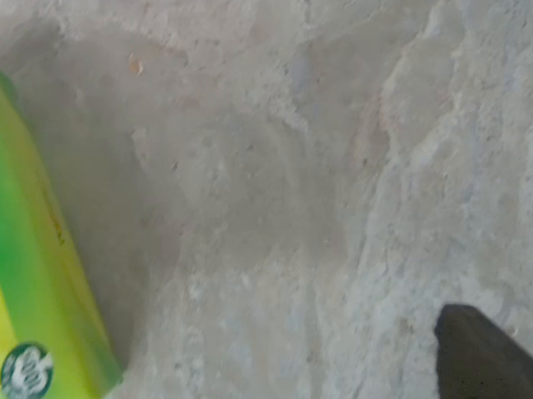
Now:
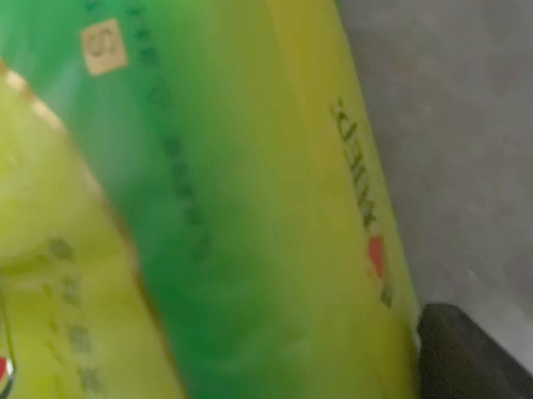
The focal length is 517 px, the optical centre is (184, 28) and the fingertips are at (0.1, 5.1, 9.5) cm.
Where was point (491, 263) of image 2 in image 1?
[122, 265]
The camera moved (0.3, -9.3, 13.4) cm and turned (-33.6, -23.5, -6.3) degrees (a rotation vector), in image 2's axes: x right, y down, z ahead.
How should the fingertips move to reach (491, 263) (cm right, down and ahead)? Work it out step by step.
In image 1: (122, 265)
Lens distortion: small
With the camera's turn undone = (122, 265) rotated by (33.6, 23.5, 6.3) degrees = (333, -51)
Parallax in y = -51 - 263 = -314 px
Pixels from centre = -51 - 28 = -79 px
Depth = (focal length * move down - pixels from centre * move ahead) / parallax = (517 * (-9.3) - (-79) * 13.4) / (-314) = (-4808.1 - (-1058.6)) / (-314) = -3749.5 / (-314) = 11.9 cm
Right of the camera ~ 7.1 cm
Down from the camera ~ 5.0 cm
From the fingertips = (right, down, depth) - fingertips = (7.1, 5.0, 11.9) - (0.1, 5.1, 9.5) = (7.0, -0.1, 2.4) cm
Between the fingers? no
